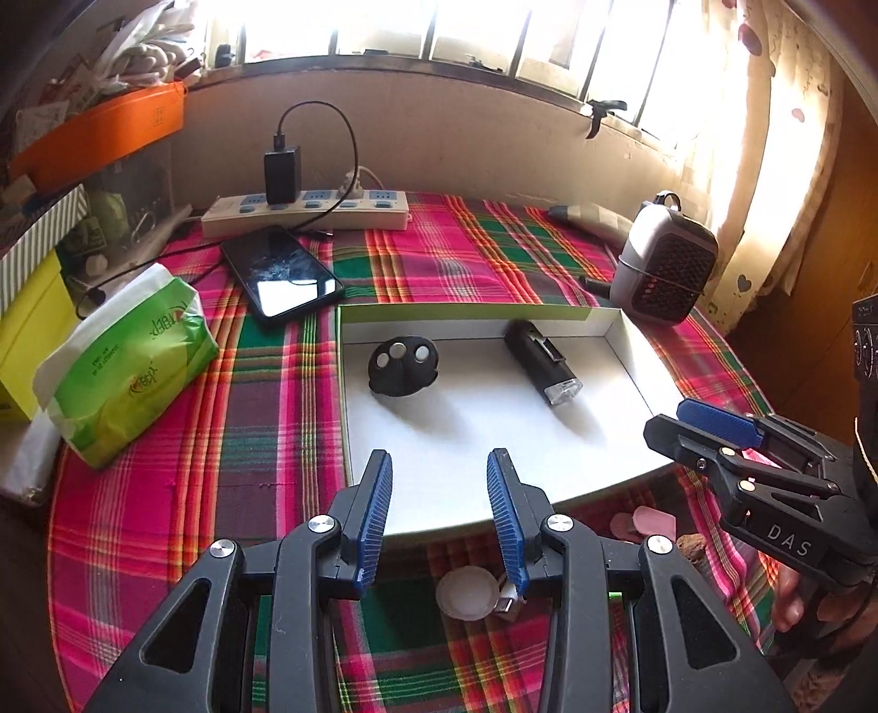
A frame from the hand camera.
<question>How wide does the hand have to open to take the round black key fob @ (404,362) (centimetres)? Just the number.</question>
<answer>4.3</answer>
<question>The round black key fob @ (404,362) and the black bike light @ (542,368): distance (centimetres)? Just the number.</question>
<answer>9.7</answer>
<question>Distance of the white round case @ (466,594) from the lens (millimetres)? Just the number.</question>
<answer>129</answer>
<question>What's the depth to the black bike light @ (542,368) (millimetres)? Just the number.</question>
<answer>230</answer>
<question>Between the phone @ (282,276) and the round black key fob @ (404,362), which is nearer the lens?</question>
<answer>round black key fob</answer>
